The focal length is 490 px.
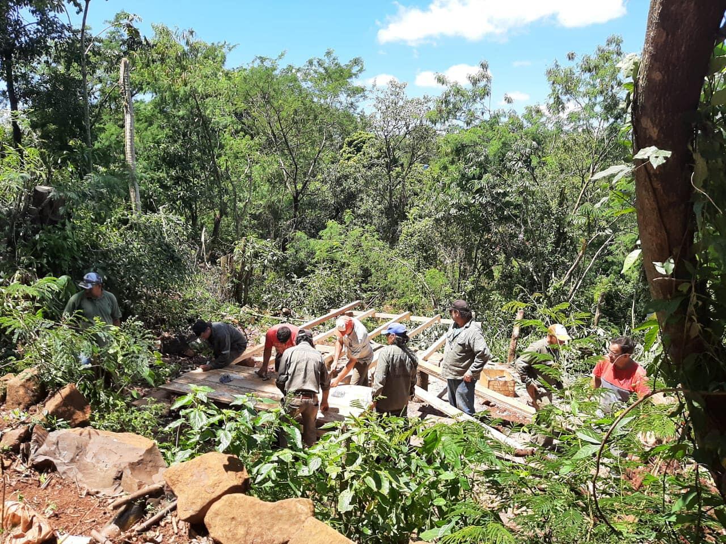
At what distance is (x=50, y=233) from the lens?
682 cm

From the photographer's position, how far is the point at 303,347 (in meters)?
4.96

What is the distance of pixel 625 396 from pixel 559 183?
32.3ft

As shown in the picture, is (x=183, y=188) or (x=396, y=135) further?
(x=396, y=135)

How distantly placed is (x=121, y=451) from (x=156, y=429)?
1.18 meters

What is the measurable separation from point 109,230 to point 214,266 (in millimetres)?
4588

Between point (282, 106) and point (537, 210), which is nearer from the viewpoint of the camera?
point (537, 210)

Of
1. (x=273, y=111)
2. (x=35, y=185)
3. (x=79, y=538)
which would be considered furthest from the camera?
(x=273, y=111)

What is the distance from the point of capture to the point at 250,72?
17.0 metres

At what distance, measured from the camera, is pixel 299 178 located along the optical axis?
19578 mm

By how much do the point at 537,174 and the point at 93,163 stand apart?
10.7 meters

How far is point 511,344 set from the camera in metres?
9.79

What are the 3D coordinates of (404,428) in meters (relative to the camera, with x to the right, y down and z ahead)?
(0.30, 1.14, 3.59)

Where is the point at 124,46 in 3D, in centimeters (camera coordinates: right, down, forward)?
(-574, -544, 1190)

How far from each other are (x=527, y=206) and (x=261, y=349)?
816 cm

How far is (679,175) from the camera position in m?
1.41

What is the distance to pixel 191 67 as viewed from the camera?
1412 centimetres

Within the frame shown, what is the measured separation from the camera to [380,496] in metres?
2.60

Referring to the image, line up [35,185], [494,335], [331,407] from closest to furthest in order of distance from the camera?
[331,407]
[35,185]
[494,335]

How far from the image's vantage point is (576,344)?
2467 millimetres

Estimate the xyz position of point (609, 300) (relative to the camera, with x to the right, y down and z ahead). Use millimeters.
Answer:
(6698, 778, 13438)

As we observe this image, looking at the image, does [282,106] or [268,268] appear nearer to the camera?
[268,268]

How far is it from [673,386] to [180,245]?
8.84 m
